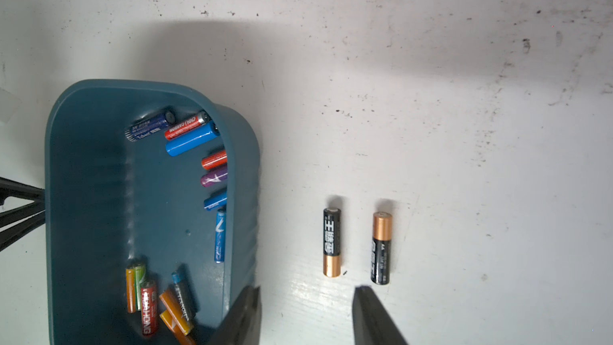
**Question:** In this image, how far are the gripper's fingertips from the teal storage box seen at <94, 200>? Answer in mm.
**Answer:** 238 millimeters

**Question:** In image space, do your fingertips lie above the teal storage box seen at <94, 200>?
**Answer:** no

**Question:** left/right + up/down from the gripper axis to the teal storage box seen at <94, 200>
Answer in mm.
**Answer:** 188 millimeters to the left and 60 millimeters down

